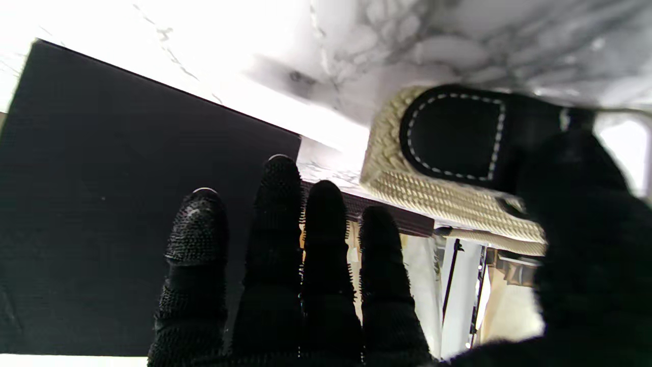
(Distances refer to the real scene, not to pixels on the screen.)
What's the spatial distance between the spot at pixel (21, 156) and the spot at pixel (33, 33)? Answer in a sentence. The distance from the spot at pixel (21, 156) to the spot at pixel (33, 33) is 57 millimetres.
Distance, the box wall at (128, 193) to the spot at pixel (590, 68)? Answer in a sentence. The distance from the box wall at (128, 193) to the spot at pixel (590, 68) is 188 millimetres.
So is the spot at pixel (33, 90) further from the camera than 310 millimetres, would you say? no
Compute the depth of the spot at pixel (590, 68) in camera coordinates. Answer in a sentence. From the viewpoint of this photo, the spot at pixel (590, 68) is 77 millimetres away.
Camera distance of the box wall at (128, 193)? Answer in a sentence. From where the picture was taken, the box wall at (128, 193) is about 141 millimetres away.
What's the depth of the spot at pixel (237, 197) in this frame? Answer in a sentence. The distance from the camera to the spot at pixel (237, 197) is 167 millimetres.
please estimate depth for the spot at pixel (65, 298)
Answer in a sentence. Looking through the camera, the spot at pixel (65, 298) is about 129 millimetres away.
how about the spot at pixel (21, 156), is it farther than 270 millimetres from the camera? no
